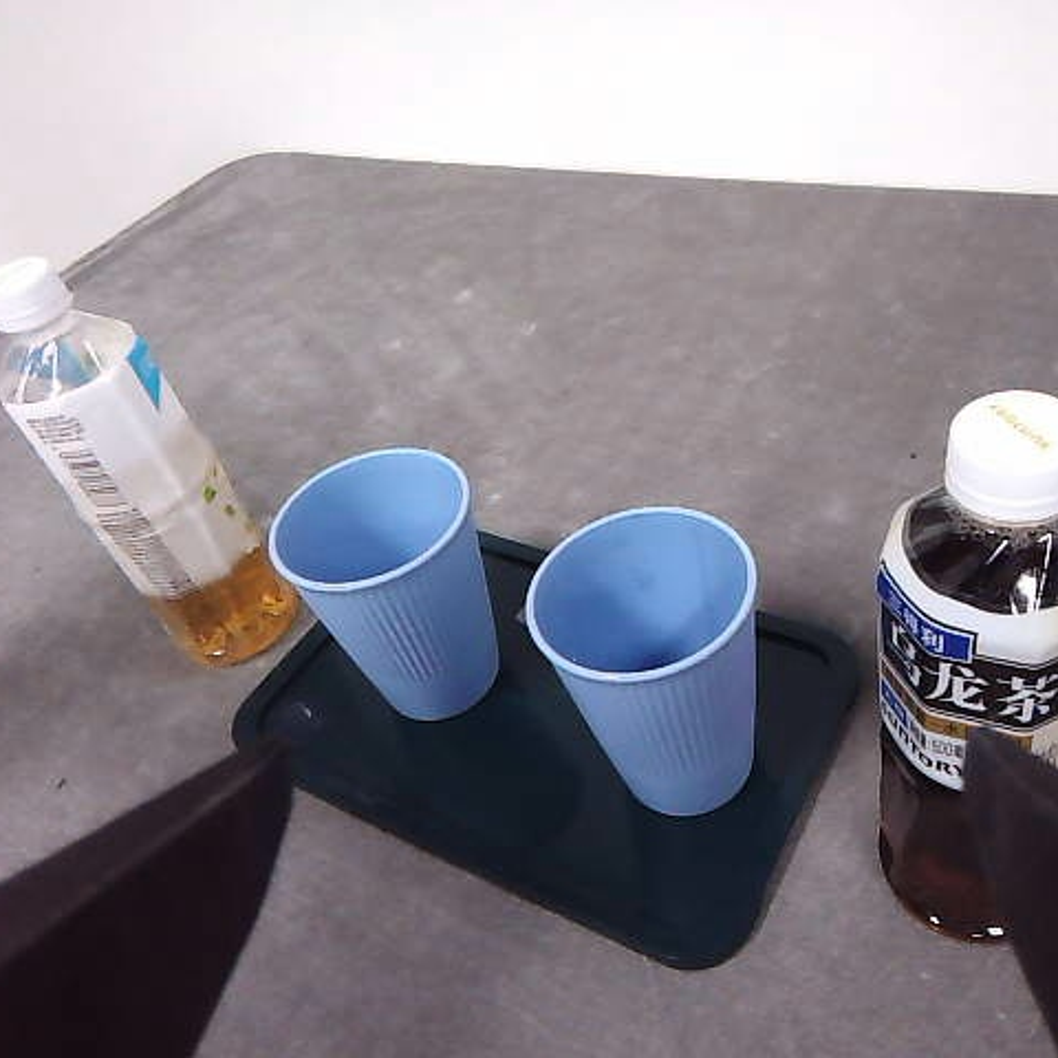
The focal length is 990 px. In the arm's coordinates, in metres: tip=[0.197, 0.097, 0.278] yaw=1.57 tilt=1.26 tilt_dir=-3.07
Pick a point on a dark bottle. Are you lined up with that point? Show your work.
Dark bottle: at (999, 664)
Going straight down, the gripper lands: below the image
Error right in the image ≈ 0.070 m
Error up in the image ≈ 0.085 m
Image right, in the arm's axes = (cos(yaw), sin(yaw)) = (cos(1.57), sin(1.57)) = (0.001, 1.000)
Image up, in the arm's axes = (-sin(yaw), cos(yaw)) = (-1.000, 0.001)
Move = error right * image right + error up * image up = 0.070 * (0.001, 1.000) + 0.085 * (-1.000, 0.001) = (-0.085, 0.070) m
Target = tip + move = (0.197, 0.097) + (-0.085, 0.070) = (0.112, 0.167) m
Length of the move = sqrt((-0.085)^2 + 0.070^2) = 0.110 m
Lined up (within 0.02 m)? 0.110 >= 0.02, so no
